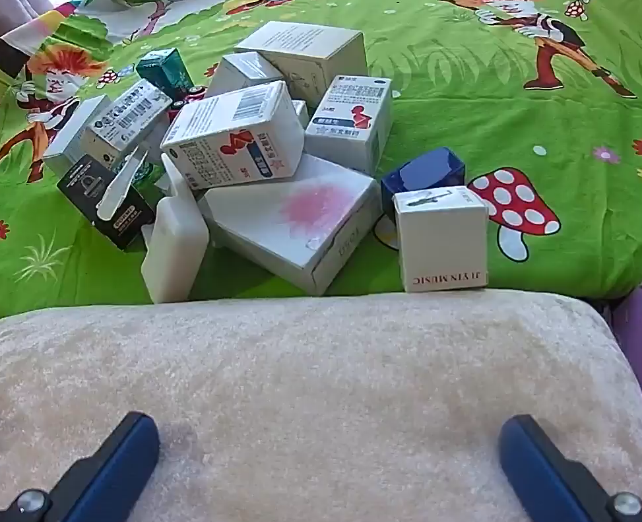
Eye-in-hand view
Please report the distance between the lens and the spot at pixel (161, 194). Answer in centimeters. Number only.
28.2
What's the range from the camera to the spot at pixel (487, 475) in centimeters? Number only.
9.9
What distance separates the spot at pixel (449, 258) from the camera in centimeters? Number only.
18.3
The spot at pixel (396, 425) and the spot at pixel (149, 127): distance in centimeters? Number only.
25.8
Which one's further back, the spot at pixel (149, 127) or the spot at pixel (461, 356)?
spot at pixel (149, 127)
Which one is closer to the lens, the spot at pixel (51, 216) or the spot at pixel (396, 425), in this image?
spot at pixel (396, 425)
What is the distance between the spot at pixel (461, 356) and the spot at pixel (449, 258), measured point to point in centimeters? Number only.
6.5
